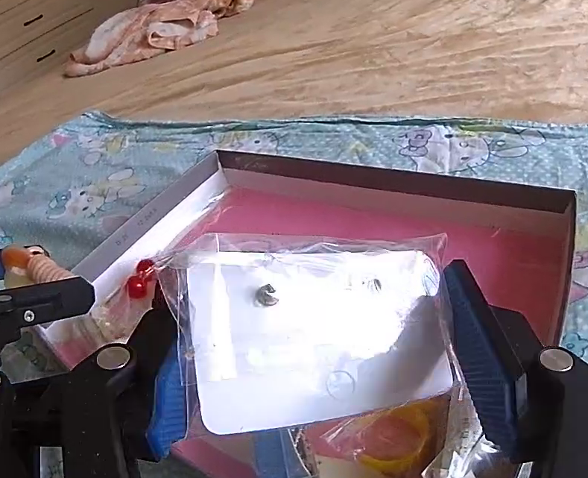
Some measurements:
<question>Need to know the nearer one: the spot at pixel [52, 161] or the spot at pixel [531, 264].</question>
<answer>the spot at pixel [531, 264]</answer>
<question>distance camera the spot at pixel [129, 86]
Roughly is fine.</question>
<answer>~0.78 meters</answer>
<question>Compute the depth of the spot at pixel [406, 205] in camera coordinates. Roughly is fine.</question>
<answer>~0.32 meters</answer>
<question>How far is the spot at pixel [329, 458] from me, looking through this camera? Roughly is fine.</question>
<answer>~0.20 meters</answer>
<question>What is the distance between the camera and the spot at pixel [220, 177]? Roughly is fine.</question>
<answer>~0.41 meters</answer>
<question>how far the spot at pixel [129, 86] from the spot at pixel [52, 161]
Roughly is fine.</question>
<answer>~0.27 meters</answer>
